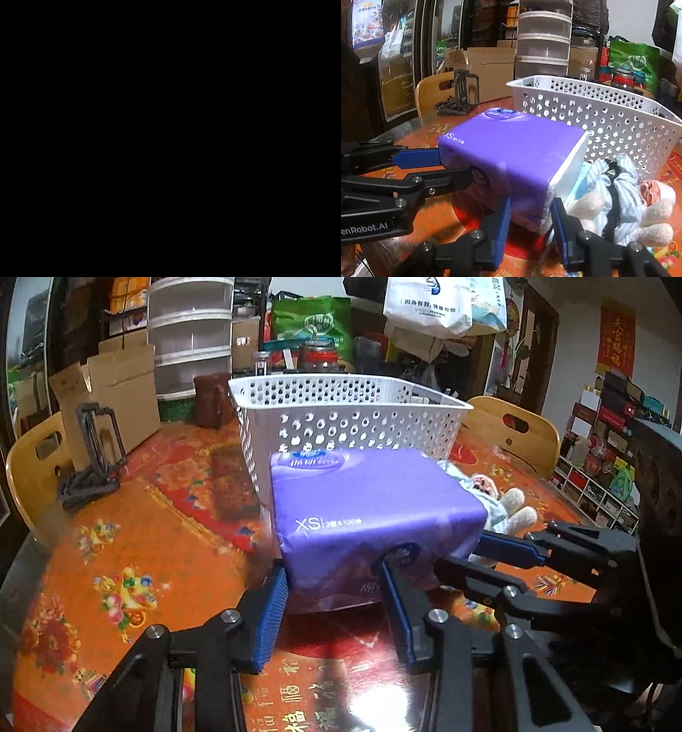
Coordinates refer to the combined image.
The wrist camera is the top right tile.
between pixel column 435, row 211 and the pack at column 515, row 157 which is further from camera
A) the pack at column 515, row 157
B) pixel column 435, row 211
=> B)
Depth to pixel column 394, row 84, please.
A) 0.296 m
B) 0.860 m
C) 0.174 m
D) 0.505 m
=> B)
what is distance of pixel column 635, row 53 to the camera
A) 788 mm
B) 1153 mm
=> A)
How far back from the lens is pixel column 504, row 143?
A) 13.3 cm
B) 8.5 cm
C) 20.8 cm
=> A)
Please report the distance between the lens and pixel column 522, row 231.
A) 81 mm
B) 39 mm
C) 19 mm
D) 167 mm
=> D)
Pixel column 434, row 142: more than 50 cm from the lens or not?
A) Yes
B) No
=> B)
